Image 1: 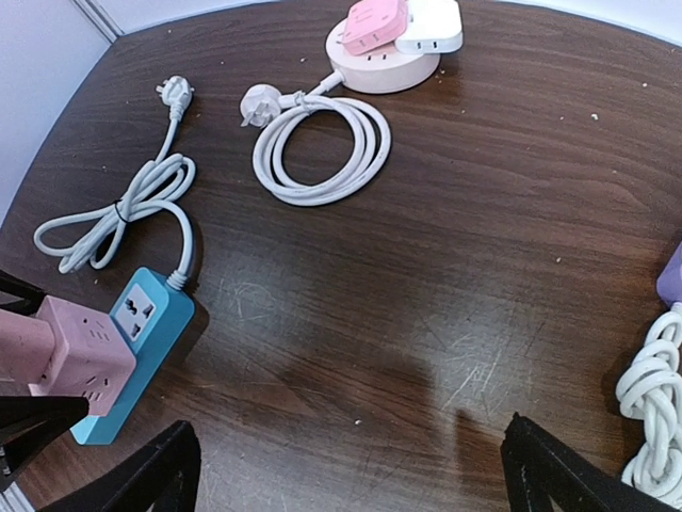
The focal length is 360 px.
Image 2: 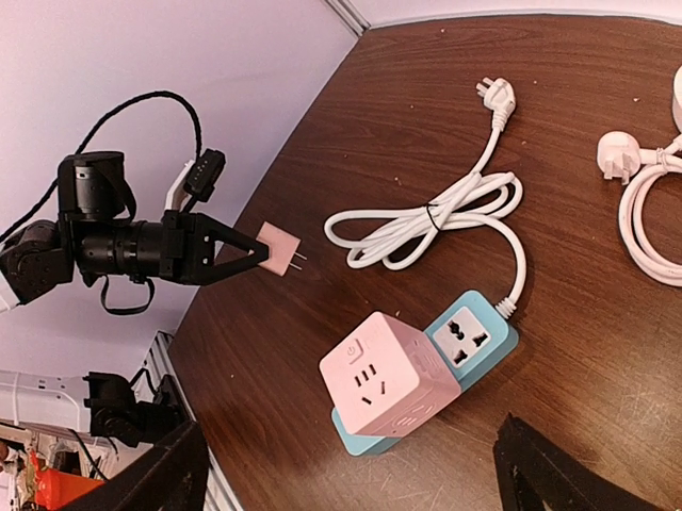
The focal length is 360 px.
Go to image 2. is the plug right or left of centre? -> right
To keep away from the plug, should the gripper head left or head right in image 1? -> right
